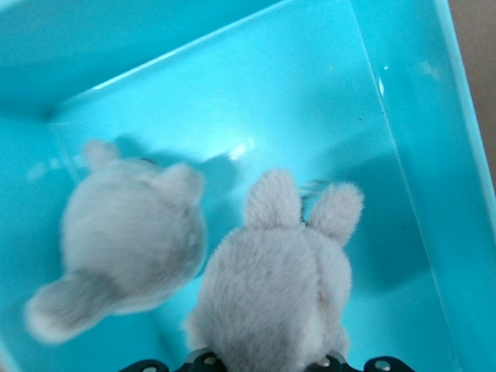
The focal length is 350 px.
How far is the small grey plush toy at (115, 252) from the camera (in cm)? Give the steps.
True size ≈ 7.4 cm
Edge pixels: (62, 233), (188, 280)
Size in the image = √((188 - 62)² + (280 - 233)²) = 134 px
Distance = focal length · true size / size in the image = 350 · 7.4 / 134 = 19.3 cm
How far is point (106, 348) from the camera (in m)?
0.23
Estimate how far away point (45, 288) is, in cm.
15.0
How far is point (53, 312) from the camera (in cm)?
14.5
